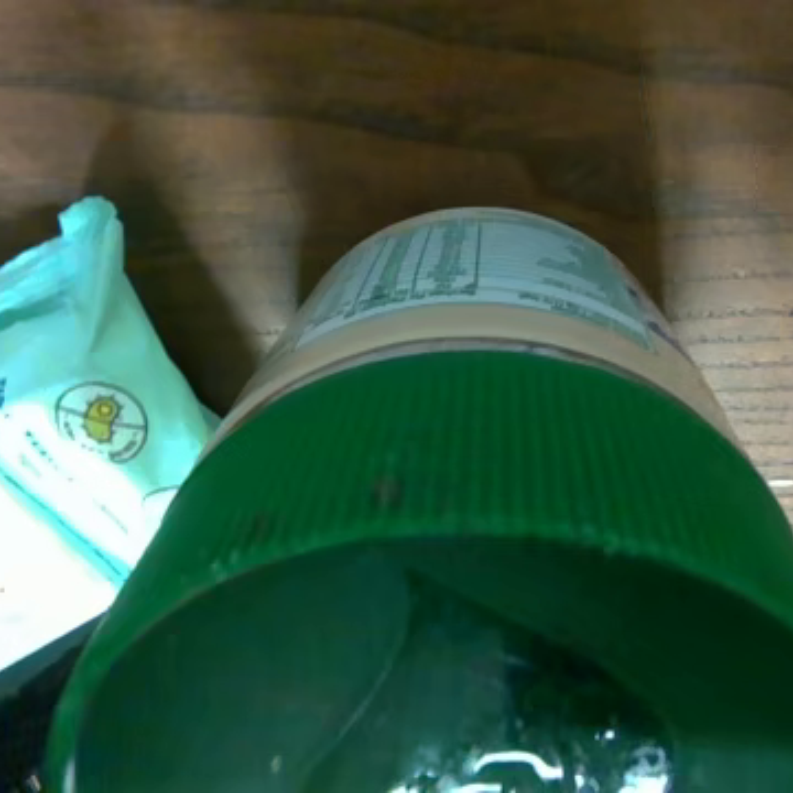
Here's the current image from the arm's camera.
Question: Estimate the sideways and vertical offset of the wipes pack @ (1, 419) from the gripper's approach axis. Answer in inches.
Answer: left 3 in and up 1 in

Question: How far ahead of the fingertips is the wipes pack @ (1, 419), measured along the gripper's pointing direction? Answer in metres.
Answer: 0.02 m

